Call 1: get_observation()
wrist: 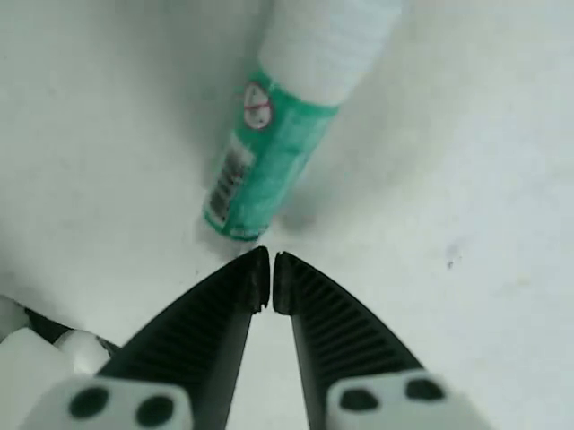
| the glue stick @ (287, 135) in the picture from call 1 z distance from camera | 10.0 cm |
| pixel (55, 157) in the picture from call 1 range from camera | 15.5 cm |
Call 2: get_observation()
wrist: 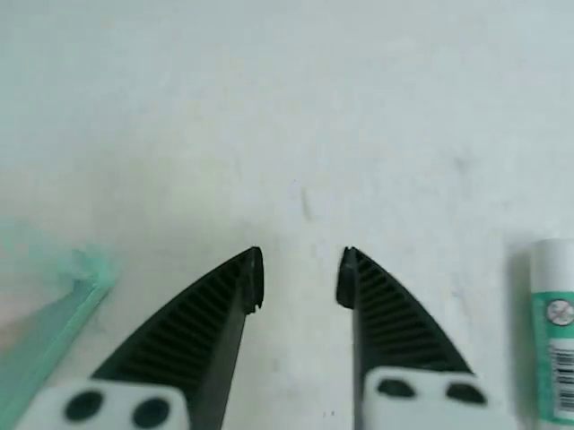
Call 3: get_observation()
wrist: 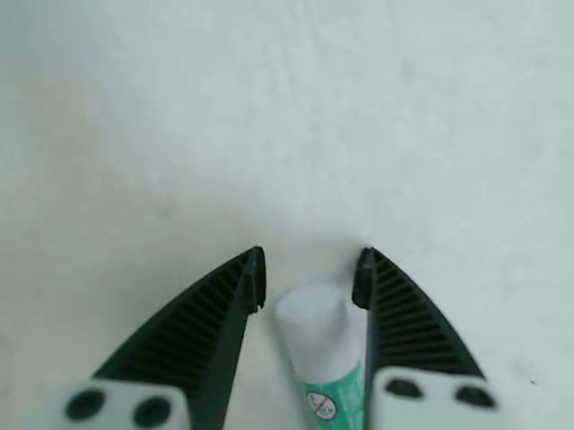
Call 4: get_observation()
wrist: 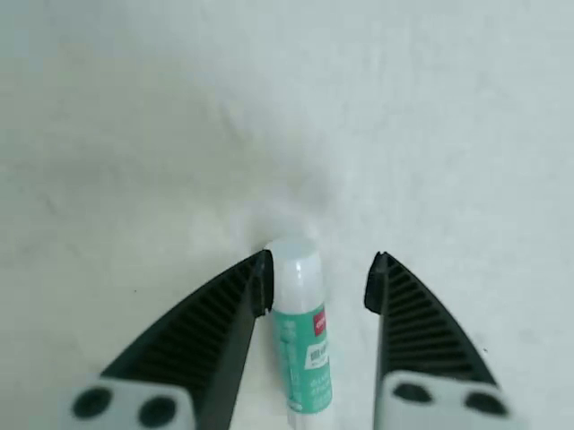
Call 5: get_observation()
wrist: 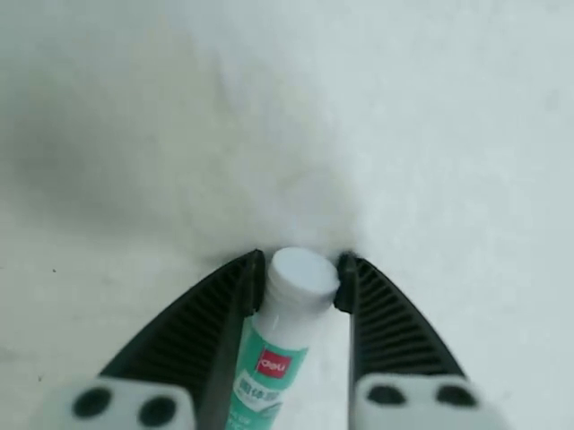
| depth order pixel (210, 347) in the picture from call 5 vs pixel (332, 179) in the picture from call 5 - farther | pixel (332, 179) in the picture from call 5 |
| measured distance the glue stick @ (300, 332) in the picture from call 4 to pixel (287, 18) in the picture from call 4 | 11.0 cm |
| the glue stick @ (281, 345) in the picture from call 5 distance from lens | 12.8 cm |
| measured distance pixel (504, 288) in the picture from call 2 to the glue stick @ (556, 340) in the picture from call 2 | 3.0 cm |
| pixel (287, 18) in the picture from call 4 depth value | 13.6 cm |
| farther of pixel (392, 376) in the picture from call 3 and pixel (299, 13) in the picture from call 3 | pixel (299, 13) in the picture from call 3 |
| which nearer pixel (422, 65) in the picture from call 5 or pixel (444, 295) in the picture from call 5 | pixel (422, 65) in the picture from call 5 |
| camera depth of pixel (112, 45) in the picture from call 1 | 11.9 cm |
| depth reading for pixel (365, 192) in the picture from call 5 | 12.2 cm |
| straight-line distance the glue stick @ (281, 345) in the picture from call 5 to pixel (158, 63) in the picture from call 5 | 9.0 cm |
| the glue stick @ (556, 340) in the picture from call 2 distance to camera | 16.5 cm |
